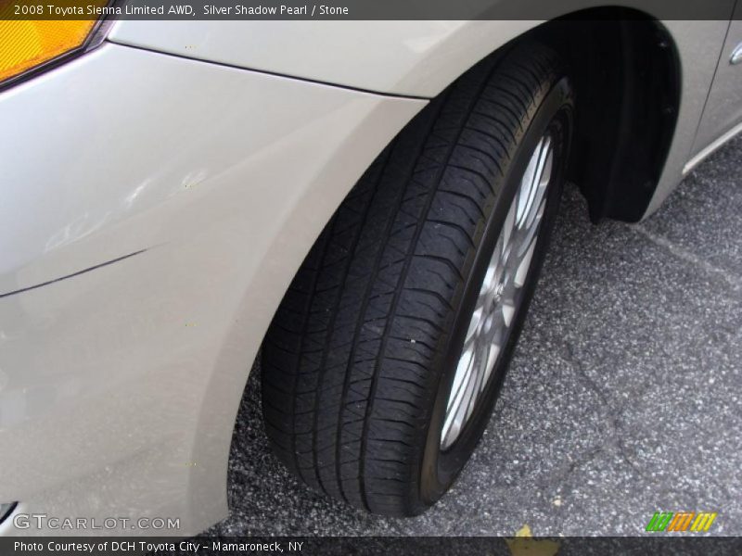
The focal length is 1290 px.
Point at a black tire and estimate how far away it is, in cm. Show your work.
Pixel: (410, 291)
Opposite edges: (321, 487), (518, 46)
Size in the image = sqrt((518 - 321)^2 + (487 - 46)^2) = 483 px
Actual size ≈ 63.0 cm
Depth = focal length * actual size / size in the image = 1290 * 63.0 / 483 = 168.3 cm
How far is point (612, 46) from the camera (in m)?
1.971
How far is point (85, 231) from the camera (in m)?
1.365
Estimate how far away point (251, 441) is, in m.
2.081
